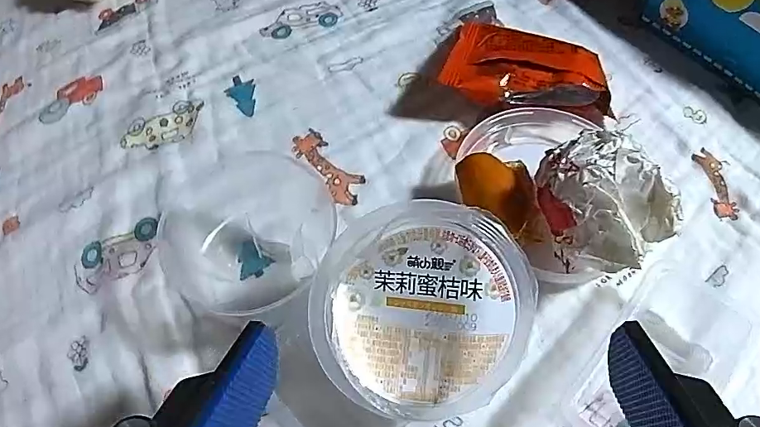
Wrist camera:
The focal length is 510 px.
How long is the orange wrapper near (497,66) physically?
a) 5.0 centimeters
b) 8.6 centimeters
b
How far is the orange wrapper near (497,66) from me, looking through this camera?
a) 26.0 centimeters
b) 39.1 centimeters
a
